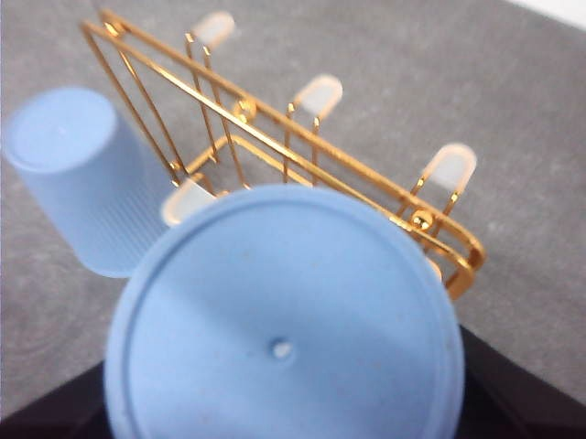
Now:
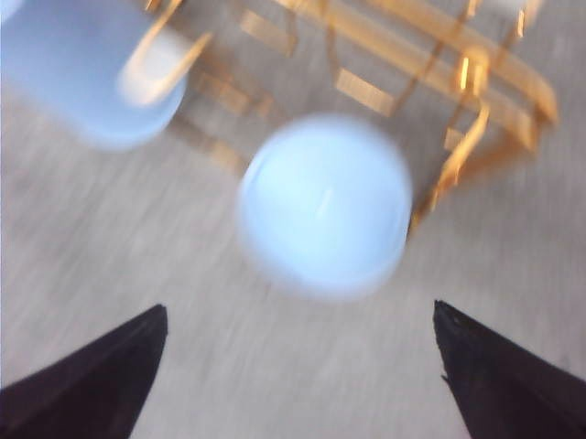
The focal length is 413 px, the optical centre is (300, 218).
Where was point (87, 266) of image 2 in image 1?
hidden
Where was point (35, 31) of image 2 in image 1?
[88, 176]
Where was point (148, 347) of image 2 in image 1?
on the gripper
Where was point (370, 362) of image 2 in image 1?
out of view
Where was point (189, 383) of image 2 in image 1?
out of view
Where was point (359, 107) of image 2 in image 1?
hidden
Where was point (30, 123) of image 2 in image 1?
[32, 259]
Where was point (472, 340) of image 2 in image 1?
on the gripper
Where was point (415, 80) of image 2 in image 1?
hidden
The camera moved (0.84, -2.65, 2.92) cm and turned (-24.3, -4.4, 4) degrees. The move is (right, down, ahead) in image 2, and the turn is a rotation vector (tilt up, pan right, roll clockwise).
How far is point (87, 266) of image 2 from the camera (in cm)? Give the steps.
Match in image 1: hidden, so can't triangulate
Depth: about 29.9 cm
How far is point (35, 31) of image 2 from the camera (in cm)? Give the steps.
Match in image 1: (88, 176)
Lens distortion: small
Without the rotation = (88, 176) rotated by (24.3, 4.4, -4) degrees = (92, 1)
Parallax in x = 92 - 35 = 57 px
Pixels from centre = 92 - 300 = -208 px
Depth = (focal length * move right - pixels from centre * move ahead) / parallax = (413 * 0.84 - (-208) * 2.92) / 57 = (346.92 - (-607.36)) / 57 = 954.28 / 57 = 16.7 cm
